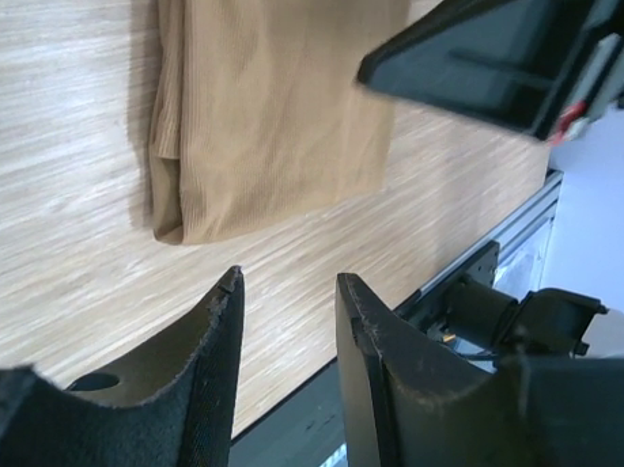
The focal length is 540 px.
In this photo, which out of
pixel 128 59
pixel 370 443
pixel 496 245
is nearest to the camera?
pixel 370 443

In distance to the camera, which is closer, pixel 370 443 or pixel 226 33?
pixel 370 443

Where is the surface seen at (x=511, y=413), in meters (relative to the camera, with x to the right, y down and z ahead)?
(0.014, 0.013, 0.038)

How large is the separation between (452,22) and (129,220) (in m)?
0.17

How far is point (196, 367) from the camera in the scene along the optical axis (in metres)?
0.08

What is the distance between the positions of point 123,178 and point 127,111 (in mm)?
31

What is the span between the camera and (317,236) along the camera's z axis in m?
0.38

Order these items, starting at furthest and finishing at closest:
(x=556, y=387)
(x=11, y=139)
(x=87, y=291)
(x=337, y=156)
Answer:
(x=337, y=156)
(x=87, y=291)
(x=11, y=139)
(x=556, y=387)

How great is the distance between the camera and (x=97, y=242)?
248mm

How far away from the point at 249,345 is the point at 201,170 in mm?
157

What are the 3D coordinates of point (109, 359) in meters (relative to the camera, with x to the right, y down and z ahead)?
(-0.105, 0.065, 0.277)

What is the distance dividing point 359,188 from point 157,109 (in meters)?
0.14

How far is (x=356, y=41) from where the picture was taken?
0.29 meters

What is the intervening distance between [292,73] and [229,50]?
4.0 cm

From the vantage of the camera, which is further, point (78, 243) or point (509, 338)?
point (509, 338)

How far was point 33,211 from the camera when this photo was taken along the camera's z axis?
0.722 feet

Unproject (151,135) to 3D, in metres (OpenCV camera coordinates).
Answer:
(-0.074, -0.046, 0.245)

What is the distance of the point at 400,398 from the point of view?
0.202 ft

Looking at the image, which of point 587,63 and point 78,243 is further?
point 78,243

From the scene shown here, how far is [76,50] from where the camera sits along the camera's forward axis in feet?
0.69

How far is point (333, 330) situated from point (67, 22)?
1.003 feet

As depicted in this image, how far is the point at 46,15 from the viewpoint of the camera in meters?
0.20

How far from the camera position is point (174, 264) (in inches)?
11.33
